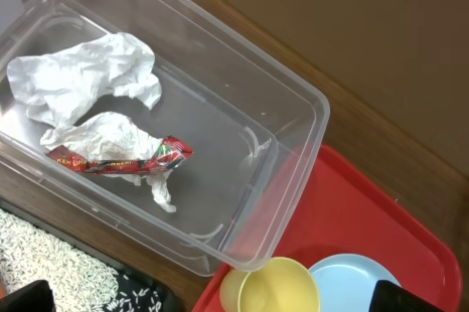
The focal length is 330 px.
Question: Turn this photo upside down. Is the gripper then to the left or right of the yellow cup near 271,303?
Answer: right

Question: If the two objects switched spots, which would shift right in the camera's view, the yellow cup near 271,303 or the red wrapper near 172,152?
Answer: the red wrapper

Question: If something struck the red tray near 349,220 on its right as seen in the photo, would the red tray near 349,220 move toward the middle or the edge of the frame?
Answer: the middle

